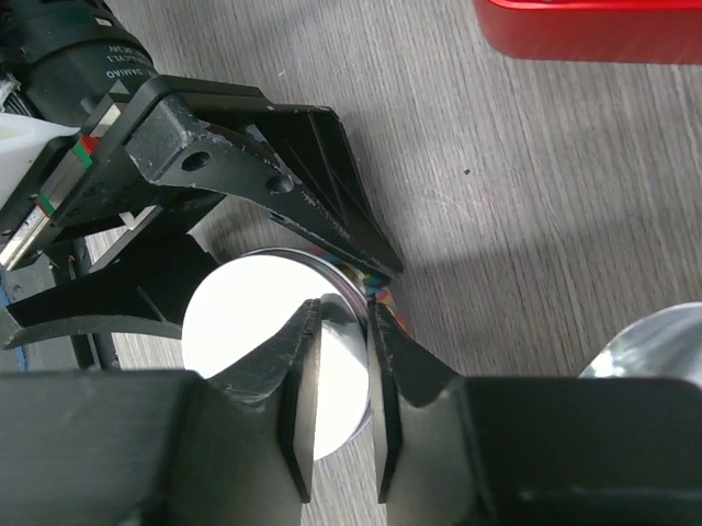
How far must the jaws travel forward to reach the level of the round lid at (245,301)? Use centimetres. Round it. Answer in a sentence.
Along the gripper's pointing direction, the round lid at (245,301) lies ahead of the fingertips by 1 cm.
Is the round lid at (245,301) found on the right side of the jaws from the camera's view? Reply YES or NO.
NO
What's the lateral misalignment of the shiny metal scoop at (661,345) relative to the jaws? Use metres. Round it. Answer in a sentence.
To line the gripper up with the shiny metal scoop at (661,345), it needs to move 0.09 m right.
